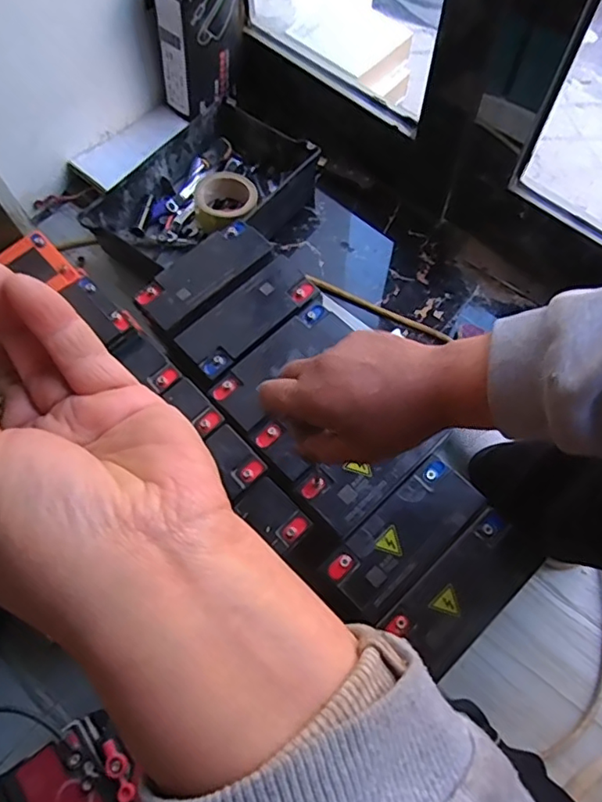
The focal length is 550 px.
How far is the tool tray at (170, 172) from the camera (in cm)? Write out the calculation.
Edge pixels: (136, 274), (301, 139)
Actual span ≈ 33.7 cm
Span in the image = √((301 − 136)² + (274 − 139)²) = 213 px
Distance from the camera = focal length × actual span ÷ span in the image = 550 × 33.7 ÷ 213 = 87.0 cm
